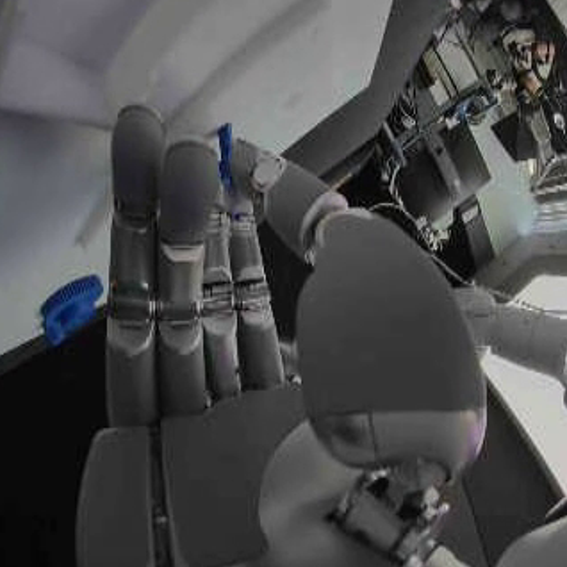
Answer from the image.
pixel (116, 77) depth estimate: 5 cm
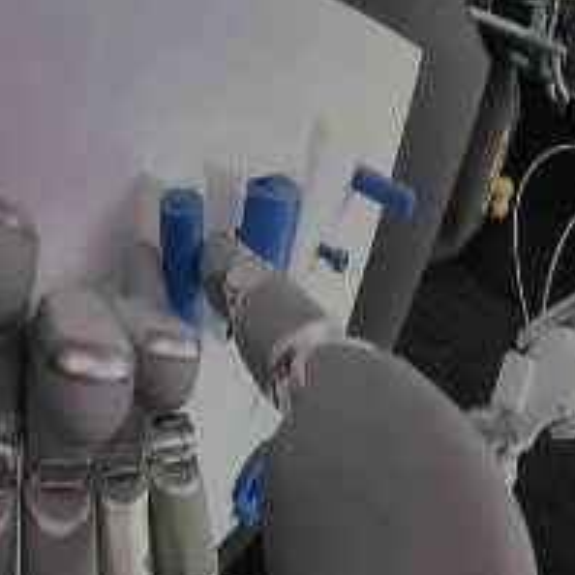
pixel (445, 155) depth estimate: 55 cm
